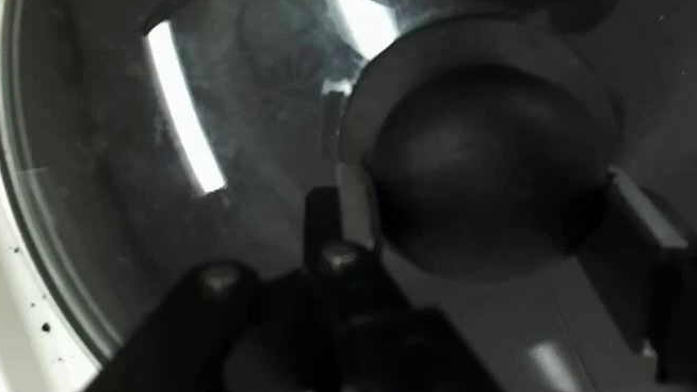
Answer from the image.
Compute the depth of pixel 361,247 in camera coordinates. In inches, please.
5.2 in
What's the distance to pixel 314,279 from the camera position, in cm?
12.4 cm
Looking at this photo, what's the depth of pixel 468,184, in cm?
15.0 cm
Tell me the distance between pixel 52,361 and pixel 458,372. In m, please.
0.330 m
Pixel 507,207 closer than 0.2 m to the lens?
Yes
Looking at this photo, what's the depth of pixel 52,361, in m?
0.381 m
